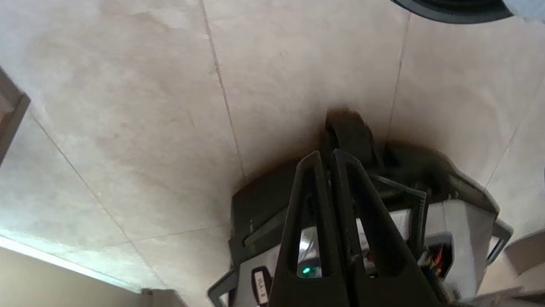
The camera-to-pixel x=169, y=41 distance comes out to 57.4 cm.
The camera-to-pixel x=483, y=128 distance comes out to 78.5 cm.
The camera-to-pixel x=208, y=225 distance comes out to 89.3 cm.
